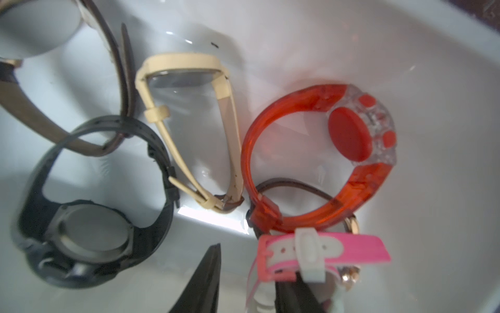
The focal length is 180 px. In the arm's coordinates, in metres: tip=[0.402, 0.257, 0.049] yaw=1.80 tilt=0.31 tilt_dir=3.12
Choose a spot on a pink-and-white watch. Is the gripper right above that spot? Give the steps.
Pink-and-white watch: at (324, 249)
Going straight down, the gripper lands at: (243, 223)
Offset right in the picture ≈ 0.028 m
Offset up in the picture ≈ 0.021 m (as if seen from straight overhead; perspective puts the point's pixel below the landing spot)
Picture right, in the arm's axes = (cos(yaw), sin(yaw)) = (cos(1.80), sin(1.80)) = (-0.227, 0.974)
Picture up, in the arm's axes = (-sin(yaw), cos(yaw)) = (-0.974, -0.227)
Move = offset right * picture right + offset up * picture up = 0.028 * (-0.227, 0.974) + 0.021 * (-0.974, -0.227) = (-0.027, 0.023) m
Target = tip + move = (0.402, 0.257) + (-0.027, 0.023) = (0.375, 0.280) m
Length of the move = sqrt((-0.027)^2 + 0.023^2) = 0.035 m
Lined up (within 0.02 m)? 0.035 >= 0.02, so no
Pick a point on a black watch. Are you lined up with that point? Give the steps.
Black watch: at (81, 230)
Going straight down, the gripper lands at: (243, 223)
Offset right in the picture ≈ -0.083 m
Offset up in the picture ≈ 0.015 m (as if seen from straight overhead; perspective puts the point's pixel below the landing spot)
Picture right, in the arm's axes = (cos(yaw), sin(yaw)) = (cos(1.80), sin(1.80)) = (-0.227, 0.974)
Picture up, in the arm's axes = (-sin(yaw), cos(yaw)) = (-0.974, -0.227)
Move = offset right * picture right + offset up * picture up = -0.083 * (-0.227, 0.974) + 0.015 * (-0.974, -0.227) = (0.004, -0.084) m
Target = tip + move = (0.402, 0.257) + (0.004, -0.084) = (0.406, 0.173) m
Length of the move = sqrt(0.004^2 + (-0.084)^2) = 0.084 m
Lined up (within 0.02 m)? 0.084 >= 0.02, so no
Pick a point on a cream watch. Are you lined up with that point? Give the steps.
Cream watch: at (189, 108)
Going straight down, the gripper lands at: (243, 223)
Offset right in the picture ≈ -0.033 m
Offset up in the picture ≈ 0.073 m
Picture right, in the arm's axes = (cos(yaw), sin(yaw)) = (cos(1.80), sin(1.80)) = (-0.227, 0.974)
Picture up, in the arm's axes = (-sin(yaw), cos(yaw)) = (-0.974, -0.227)
Move = offset right * picture right + offset up * picture up = -0.033 * (-0.227, 0.974) + 0.073 * (-0.974, -0.227) = (-0.064, -0.049) m
Target = tip + move = (0.402, 0.257) + (-0.064, -0.049) = (0.338, 0.208) m
Length of the move = sqrt((-0.064)^2 + (-0.049)^2) = 0.081 m
Lined up (within 0.02 m)? 0.081 >= 0.02, so no
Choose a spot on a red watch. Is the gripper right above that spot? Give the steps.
Red watch: at (324, 151)
Going straight down, the gripper lands at: (243, 223)
Offset right in the picture ≈ 0.053 m
Offset up in the picture ≈ 0.048 m
Picture right, in the arm's axes = (cos(yaw), sin(yaw)) = (cos(1.80), sin(1.80)) = (-0.227, 0.974)
Picture up, in the arm's axes = (-sin(yaw), cos(yaw)) = (-0.974, -0.227)
Move = offset right * picture right + offset up * picture up = 0.053 * (-0.227, 0.974) + 0.048 * (-0.974, -0.227) = (-0.059, 0.041) m
Target = tip + move = (0.402, 0.257) + (-0.059, 0.041) = (0.343, 0.298) m
Length of the move = sqrt((-0.059)^2 + 0.041^2) = 0.072 m
Lined up (within 0.02 m)? 0.072 >= 0.02, so no
